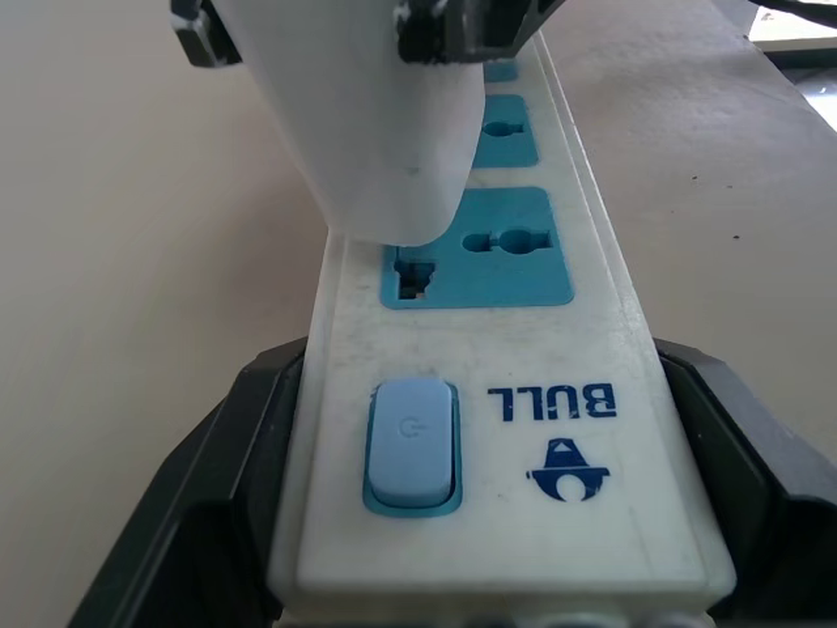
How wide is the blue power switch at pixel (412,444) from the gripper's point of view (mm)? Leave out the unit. 11
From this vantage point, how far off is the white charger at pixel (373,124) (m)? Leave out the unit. 0.066
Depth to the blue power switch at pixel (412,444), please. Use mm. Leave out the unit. 68
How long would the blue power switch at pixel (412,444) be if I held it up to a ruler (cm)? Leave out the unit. 1.8
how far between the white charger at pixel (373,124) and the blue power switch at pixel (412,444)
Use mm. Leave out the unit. 42
